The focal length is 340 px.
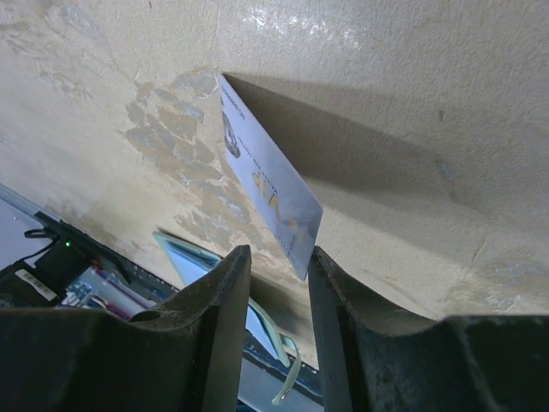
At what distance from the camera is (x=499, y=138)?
0.108m

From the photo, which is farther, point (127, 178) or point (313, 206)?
point (127, 178)

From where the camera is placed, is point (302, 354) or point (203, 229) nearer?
point (203, 229)

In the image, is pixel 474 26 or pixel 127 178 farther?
pixel 127 178

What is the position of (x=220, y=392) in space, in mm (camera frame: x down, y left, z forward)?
(46, 15, 85)

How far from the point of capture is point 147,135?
0.218m

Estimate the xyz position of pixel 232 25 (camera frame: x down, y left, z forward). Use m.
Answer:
(-0.072, 0.019, 0.129)

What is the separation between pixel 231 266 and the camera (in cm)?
11.3

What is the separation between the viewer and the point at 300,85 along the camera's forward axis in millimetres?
133

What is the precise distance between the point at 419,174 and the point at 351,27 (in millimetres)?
60

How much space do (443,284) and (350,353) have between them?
0.431ft

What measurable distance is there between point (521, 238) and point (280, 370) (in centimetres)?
38.6

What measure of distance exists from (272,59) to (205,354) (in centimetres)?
10.9

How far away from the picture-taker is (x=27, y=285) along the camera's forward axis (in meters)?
0.466

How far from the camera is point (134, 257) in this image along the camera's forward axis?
18.13 inches

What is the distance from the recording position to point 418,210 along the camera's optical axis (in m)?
0.146

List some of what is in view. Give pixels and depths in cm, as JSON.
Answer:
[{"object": "silver-grey card", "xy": [267, 185], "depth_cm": 15.4}]

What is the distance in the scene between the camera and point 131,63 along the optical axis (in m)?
0.176
